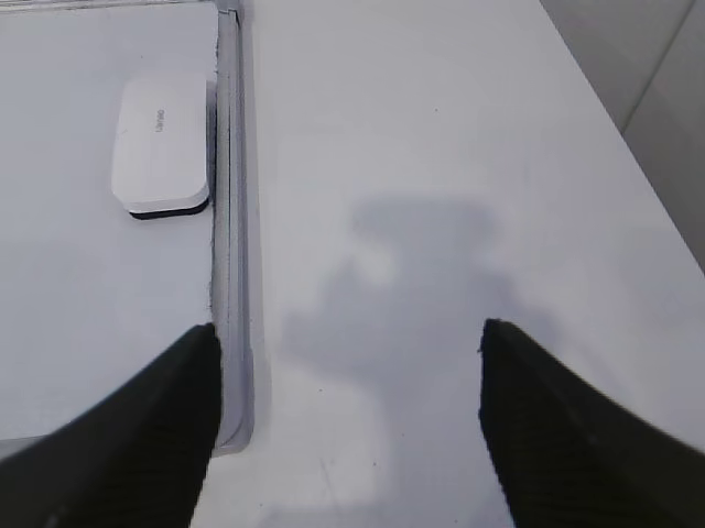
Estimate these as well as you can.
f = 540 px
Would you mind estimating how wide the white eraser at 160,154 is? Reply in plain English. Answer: It's about 6 cm across.
